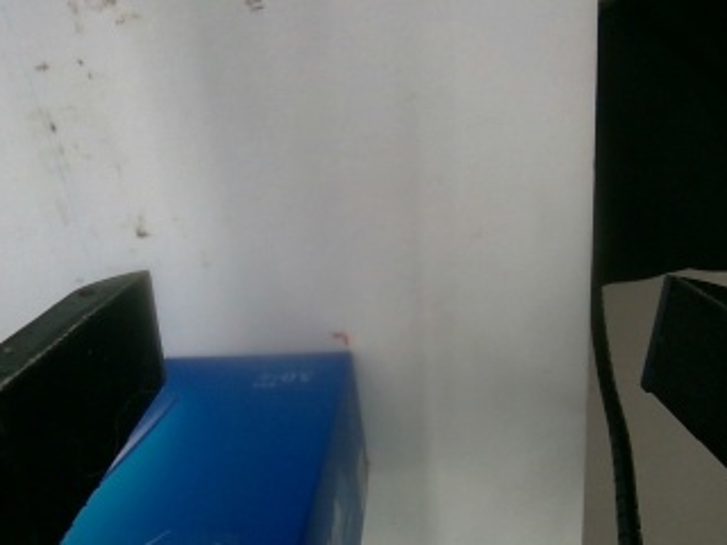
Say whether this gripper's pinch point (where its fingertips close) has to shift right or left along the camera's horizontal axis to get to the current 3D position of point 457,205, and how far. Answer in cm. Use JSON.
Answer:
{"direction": "right", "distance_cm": 4.4}

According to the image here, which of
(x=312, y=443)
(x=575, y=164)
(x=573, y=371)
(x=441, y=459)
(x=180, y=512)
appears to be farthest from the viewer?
(x=441, y=459)

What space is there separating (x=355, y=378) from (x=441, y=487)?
0.341ft

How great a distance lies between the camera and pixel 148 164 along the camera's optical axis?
0.919ft

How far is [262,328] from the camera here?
31.0 cm

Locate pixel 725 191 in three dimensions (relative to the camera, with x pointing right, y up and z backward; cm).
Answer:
(24.4, 5.4, -33.5)

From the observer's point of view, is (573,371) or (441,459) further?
(441,459)

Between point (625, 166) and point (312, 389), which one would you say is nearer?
point (312, 389)

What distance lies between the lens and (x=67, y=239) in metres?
0.302

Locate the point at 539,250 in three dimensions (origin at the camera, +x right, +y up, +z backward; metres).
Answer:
(0.098, 0.012, -0.276)

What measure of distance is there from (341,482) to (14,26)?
29.8 centimetres

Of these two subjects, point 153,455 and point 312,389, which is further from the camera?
point 312,389

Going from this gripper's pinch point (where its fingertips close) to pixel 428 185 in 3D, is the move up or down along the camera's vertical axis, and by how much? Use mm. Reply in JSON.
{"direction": "up", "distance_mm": 55}

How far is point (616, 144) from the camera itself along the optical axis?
33.9cm

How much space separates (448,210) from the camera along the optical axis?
0.273 metres

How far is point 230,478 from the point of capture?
214 mm

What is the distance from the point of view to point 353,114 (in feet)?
0.853

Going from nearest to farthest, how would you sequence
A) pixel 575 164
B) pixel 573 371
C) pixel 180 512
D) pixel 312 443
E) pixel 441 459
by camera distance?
pixel 180 512 → pixel 312 443 → pixel 575 164 → pixel 573 371 → pixel 441 459

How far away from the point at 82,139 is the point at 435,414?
27.1 cm

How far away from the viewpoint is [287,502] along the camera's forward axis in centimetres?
19.8

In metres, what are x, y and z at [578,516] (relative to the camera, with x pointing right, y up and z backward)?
(0.147, -0.168, -0.340)

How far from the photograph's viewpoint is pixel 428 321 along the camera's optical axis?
297 millimetres

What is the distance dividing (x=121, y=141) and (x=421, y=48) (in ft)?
0.569

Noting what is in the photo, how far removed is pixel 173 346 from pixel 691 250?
0.371 metres

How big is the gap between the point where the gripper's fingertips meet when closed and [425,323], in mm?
188

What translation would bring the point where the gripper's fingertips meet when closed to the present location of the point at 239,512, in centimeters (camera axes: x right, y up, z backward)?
(-5.7, -8.8, -8.2)

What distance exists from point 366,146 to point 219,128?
0.082 m
